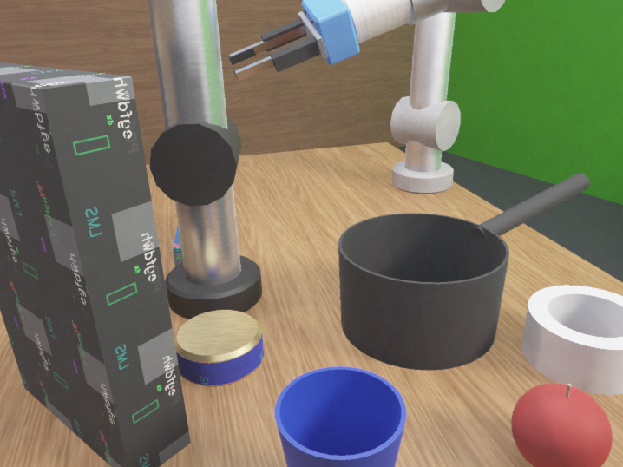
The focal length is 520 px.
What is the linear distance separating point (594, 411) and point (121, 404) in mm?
327

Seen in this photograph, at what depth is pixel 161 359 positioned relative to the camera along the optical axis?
377 millimetres

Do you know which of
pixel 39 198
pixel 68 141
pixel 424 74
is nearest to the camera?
pixel 68 141

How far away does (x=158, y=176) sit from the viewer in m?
0.522

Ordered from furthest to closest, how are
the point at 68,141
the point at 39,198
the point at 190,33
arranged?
the point at 190,33
the point at 39,198
the point at 68,141

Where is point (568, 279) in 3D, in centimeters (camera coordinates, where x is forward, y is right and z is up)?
(64.8, 32.0, -5.8)

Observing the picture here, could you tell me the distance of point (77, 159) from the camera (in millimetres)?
295

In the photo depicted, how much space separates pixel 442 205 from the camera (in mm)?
897

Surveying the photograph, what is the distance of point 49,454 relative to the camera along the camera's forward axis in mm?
417

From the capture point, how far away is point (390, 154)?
3.965 feet

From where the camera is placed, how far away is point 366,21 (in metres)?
0.585

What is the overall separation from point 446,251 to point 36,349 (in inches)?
16.92

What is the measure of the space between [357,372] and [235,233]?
0.281 metres

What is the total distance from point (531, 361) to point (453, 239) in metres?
0.162

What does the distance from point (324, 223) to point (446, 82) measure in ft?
1.091

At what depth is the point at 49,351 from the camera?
1.330 feet

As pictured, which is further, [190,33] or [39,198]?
[190,33]

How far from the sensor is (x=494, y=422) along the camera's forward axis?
433 mm

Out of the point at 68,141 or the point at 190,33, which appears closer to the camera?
the point at 68,141

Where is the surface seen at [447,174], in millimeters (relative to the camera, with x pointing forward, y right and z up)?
(948, 246, 106)

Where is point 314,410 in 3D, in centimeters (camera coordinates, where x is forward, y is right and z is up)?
(36.2, 0.2, -12.2)

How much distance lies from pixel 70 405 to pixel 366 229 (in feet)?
1.125
